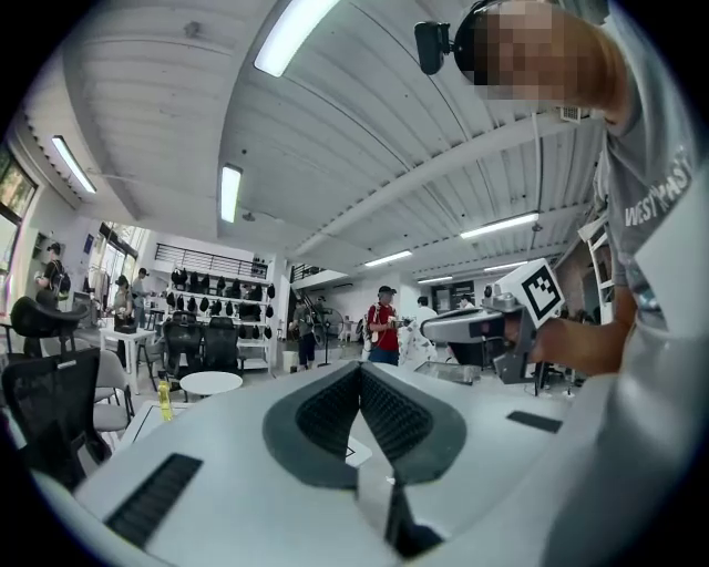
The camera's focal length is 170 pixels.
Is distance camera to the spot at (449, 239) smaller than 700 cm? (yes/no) yes
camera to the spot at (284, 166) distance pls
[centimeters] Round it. 166 cm
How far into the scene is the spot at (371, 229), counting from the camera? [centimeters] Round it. 317 cm
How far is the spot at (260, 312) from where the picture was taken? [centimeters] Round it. 312 cm
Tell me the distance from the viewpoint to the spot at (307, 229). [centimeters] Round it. 318 cm
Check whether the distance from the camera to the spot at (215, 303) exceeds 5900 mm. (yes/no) no
